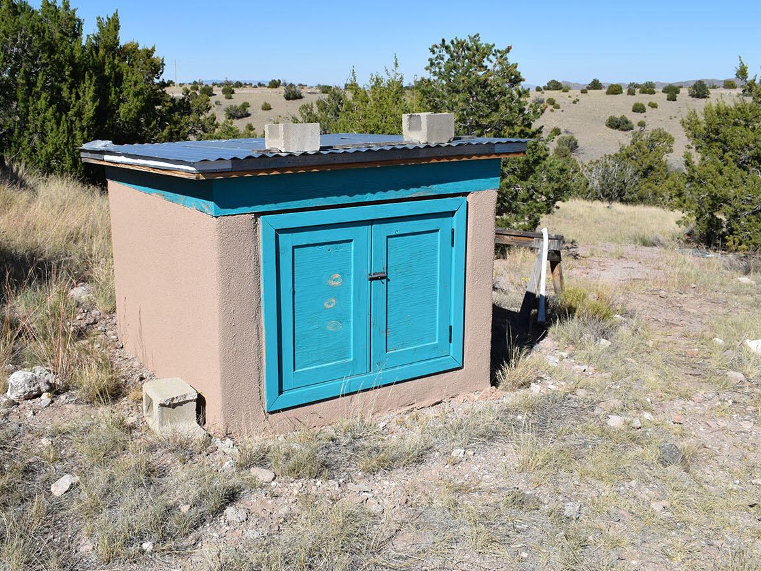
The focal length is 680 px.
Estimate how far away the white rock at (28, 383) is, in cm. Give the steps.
Edges: (7, 389), (56, 377)
Real size ≈ 40.0 cm
Size in pixels = √((56 - 7)² + (389 - 377)²) = 50 px
Depth = focal length × real size / size in pixels = 680 × 40.0 / 50 = 544.0 cm
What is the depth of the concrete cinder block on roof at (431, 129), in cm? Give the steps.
Edges: (402, 127), (454, 127)
Real size ≈ 40.4 cm
Size in pixels = 454 - 402 = 52 px
Depth = focal length × real size / size in pixels = 680 × 40.4 / 52 = 528.3 cm
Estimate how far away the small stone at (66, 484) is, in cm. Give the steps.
Edges: (51, 494), (75, 475)
Real size ≈ 18.6 cm
Size in pixels = √((75 - 51)² + (494 - 475)²) = 31 px
Depth = focal length × real size / size in pixels = 680 × 18.6 / 31 = 408.0 cm
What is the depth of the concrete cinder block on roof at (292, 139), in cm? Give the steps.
Edges: (264, 137), (320, 137)
Real size ≈ 37.9 cm
Size in pixels = 320 - 264 = 56 px
Depth = focal length × real size / size in pixels = 680 × 37.9 / 56 = 460.2 cm
